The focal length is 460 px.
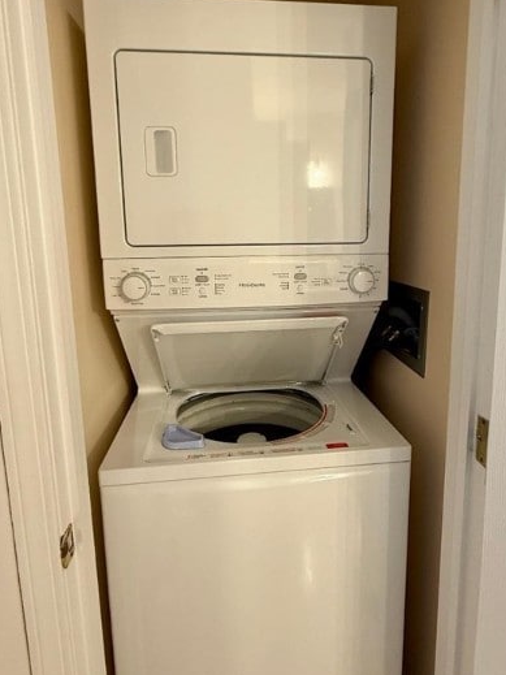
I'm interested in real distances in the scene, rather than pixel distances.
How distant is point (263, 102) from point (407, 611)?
1.71m

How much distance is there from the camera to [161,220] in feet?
4.11

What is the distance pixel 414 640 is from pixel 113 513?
3.73 feet

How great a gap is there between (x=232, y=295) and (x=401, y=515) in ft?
2.46

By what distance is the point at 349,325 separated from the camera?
147cm

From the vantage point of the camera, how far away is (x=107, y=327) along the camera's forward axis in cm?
150

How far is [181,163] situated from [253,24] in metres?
0.41

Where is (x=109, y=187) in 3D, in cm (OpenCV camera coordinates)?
(-39, -41, 122)

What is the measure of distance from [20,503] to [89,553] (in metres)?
0.25

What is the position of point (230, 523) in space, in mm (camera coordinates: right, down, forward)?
(-53, 456, 1184)

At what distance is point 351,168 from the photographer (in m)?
1.27

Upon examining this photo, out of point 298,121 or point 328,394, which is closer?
point 298,121

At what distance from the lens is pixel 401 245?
1.51 meters

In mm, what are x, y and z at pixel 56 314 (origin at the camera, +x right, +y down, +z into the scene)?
(-353, -46, 830)

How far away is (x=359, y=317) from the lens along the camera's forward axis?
1.45 m

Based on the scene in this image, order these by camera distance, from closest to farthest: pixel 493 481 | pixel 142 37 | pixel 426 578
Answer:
1. pixel 493 481
2. pixel 142 37
3. pixel 426 578

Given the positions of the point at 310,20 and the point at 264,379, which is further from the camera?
the point at 264,379

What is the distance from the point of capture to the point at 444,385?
125 centimetres

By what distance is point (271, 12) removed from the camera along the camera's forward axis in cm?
113

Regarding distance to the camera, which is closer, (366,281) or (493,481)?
(493,481)

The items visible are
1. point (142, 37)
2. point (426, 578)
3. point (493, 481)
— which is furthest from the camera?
point (426, 578)

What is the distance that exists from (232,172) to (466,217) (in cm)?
64

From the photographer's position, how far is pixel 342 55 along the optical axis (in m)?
1.18
